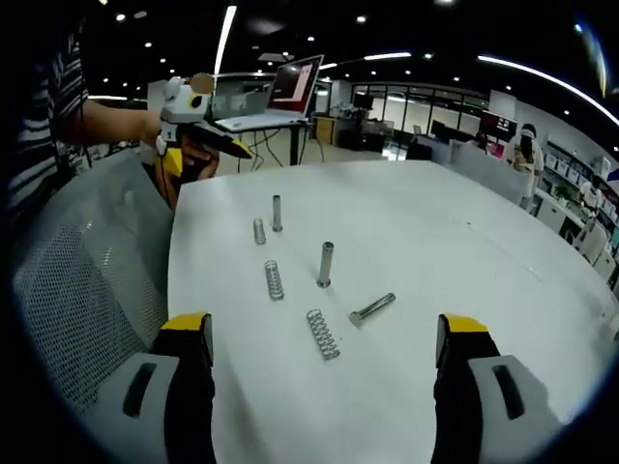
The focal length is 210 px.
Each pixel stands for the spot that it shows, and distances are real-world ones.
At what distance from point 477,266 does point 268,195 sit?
0.449 m

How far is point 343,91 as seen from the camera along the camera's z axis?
4967 millimetres

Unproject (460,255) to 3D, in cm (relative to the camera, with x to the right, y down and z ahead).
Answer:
(25.7, 4.6, 30.0)

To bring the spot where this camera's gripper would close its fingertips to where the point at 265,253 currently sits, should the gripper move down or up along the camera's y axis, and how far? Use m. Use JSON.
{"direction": "up", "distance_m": 0.028}

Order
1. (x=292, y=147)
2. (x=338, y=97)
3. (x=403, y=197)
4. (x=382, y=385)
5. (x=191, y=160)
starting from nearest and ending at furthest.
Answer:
1. (x=382, y=385)
2. (x=191, y=160)
3. (x=403, y=197)
4. (x=292, y=147)
5. (x=338, y=97)

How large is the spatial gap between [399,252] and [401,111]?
578.2cm

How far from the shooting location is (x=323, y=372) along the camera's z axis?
0.486 ft

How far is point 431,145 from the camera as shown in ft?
12.043

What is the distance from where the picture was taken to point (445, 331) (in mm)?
76

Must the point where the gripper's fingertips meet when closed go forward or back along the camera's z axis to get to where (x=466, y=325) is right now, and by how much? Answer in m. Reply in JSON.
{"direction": "back", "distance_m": 0.052}

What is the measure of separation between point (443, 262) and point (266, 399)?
0.307m

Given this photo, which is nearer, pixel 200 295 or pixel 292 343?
pixel 292 343

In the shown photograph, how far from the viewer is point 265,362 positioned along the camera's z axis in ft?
0.499

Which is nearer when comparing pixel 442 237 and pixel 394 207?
pixel 442 237

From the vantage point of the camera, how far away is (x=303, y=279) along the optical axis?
0.245 m

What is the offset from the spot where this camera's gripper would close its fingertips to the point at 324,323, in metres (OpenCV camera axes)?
(0.004, 0.034, 0.069)

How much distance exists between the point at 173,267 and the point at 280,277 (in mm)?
157

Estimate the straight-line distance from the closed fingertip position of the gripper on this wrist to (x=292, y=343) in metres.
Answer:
0.071

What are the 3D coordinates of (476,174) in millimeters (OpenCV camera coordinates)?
(882, -306, 855)

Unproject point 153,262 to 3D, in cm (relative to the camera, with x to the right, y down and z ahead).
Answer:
(-24.7, 4.9, 23.4)

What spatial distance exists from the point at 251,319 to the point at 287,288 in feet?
0.191

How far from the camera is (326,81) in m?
4.856

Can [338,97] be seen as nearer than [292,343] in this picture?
No

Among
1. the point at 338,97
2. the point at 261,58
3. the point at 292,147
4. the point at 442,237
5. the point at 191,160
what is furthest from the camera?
the point at 338,97

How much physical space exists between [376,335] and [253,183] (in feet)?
1.512

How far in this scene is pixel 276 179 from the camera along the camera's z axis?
53.9 centimetres

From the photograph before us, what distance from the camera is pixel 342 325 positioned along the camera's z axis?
193 mm
